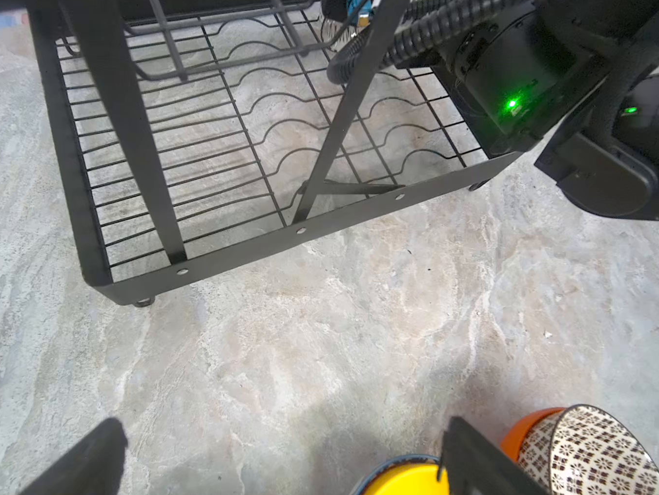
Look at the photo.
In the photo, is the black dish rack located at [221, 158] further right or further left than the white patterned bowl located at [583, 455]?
left
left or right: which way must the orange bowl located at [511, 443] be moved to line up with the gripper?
left
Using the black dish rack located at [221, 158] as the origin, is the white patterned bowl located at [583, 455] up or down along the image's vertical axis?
down
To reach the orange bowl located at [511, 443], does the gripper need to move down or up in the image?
down
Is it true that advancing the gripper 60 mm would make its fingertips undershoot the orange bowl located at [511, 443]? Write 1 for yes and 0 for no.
1
